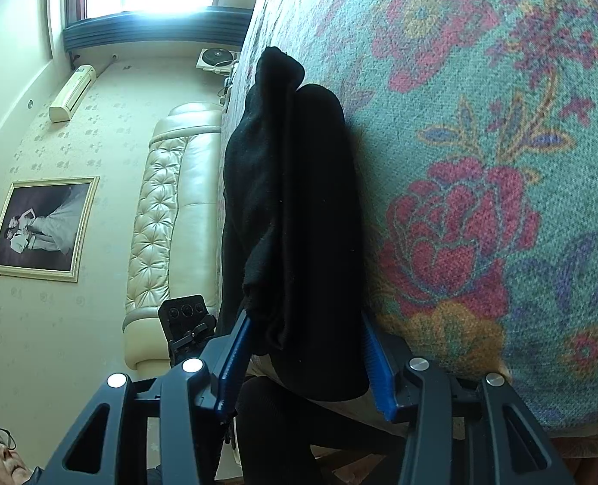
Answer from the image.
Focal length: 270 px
nearer of the point at [228, 68] and the point at [319, 156]: The point at [319, 156].
more distant: the point at [473, 258] or the point at [378, 83]: The point at [378, 83].
depth of the point at [441, 277]: 3 in.
point-to-point distance the point at [365, 148]–the point at [473, 258]: 3 in.
distance camera to the point at [365, 148]: 4 in.
camera range to the point at [305, 131]: 4 in.
Distance (the point at [319, 156], the point at [228, 68]): 112 in.
